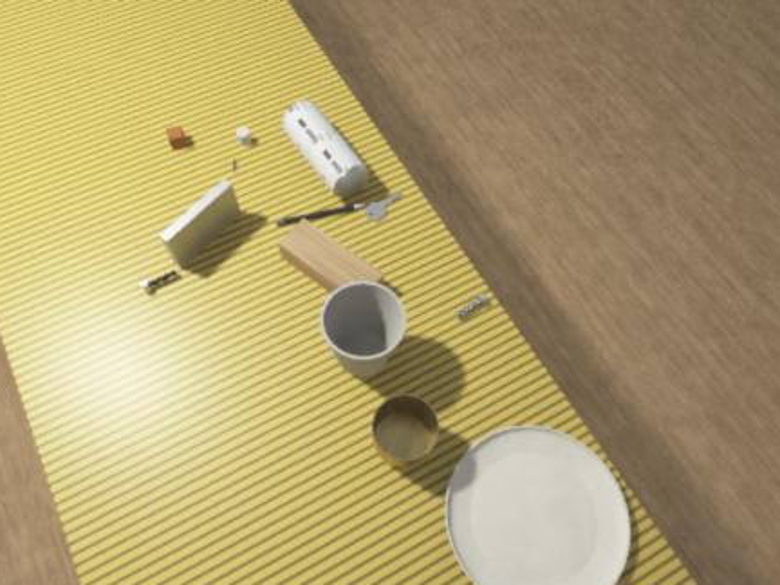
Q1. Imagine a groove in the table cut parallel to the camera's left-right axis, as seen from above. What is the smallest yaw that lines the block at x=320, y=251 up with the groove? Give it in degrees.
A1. 37 degrees

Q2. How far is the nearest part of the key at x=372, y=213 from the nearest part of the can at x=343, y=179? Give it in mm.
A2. 22mm

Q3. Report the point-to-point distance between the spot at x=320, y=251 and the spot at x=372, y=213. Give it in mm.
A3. 103mm

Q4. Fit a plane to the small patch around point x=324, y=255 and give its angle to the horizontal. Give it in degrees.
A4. 0 degrees

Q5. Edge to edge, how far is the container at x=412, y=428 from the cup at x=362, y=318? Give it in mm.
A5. 38mm

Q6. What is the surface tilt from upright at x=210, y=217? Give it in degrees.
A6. 1 degree

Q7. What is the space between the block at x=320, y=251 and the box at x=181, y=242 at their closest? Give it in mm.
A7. 81mm

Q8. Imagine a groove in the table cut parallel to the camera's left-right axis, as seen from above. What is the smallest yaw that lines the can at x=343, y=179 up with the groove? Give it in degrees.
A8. 55 degrees

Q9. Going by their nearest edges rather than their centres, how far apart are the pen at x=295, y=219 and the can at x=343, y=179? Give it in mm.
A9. 10mm

